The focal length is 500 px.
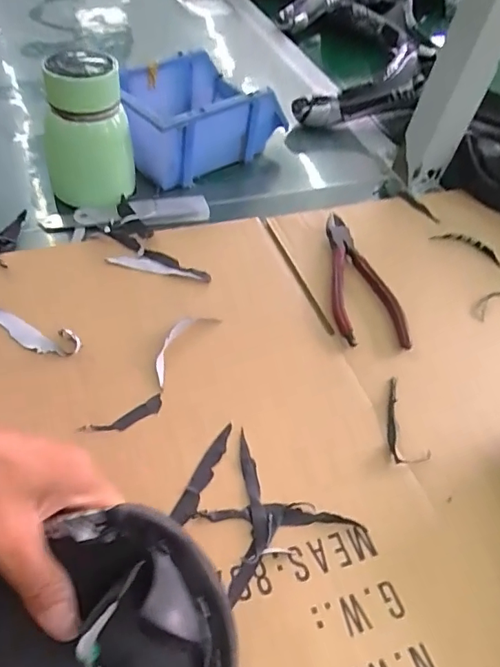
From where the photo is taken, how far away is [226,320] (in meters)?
0.400

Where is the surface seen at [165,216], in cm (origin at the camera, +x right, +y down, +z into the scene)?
(-8.3, -11.2, 48.2)

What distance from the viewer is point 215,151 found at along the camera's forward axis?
538 millimetres

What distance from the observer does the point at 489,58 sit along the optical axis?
493 millimetres

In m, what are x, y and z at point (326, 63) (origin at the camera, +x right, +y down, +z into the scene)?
(0.128, -0.464, 0.916)

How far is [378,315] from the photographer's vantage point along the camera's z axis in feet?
1.391

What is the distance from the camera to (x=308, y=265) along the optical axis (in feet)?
1.462

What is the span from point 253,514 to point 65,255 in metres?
0.262

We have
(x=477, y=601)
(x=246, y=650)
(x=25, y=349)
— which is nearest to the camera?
(x=246, y=650)

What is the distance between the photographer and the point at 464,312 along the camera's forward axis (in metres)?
0.448

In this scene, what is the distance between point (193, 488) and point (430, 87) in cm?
44.8

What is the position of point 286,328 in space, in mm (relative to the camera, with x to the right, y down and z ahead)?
(28, -3, 406)

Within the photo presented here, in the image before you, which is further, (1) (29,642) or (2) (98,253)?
(2) (98,253)

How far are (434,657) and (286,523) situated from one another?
4.06 inches

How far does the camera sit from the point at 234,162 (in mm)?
567

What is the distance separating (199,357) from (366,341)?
0.440 feet

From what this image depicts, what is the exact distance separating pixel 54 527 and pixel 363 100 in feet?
2.030

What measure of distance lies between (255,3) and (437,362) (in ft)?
3.005

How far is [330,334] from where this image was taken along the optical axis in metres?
0.408

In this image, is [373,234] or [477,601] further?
[373,234]

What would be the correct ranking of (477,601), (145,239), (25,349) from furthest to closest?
(145,239) > (25,349) > (477,601)

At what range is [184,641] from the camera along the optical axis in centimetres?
21.4

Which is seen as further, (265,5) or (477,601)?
(265,5)
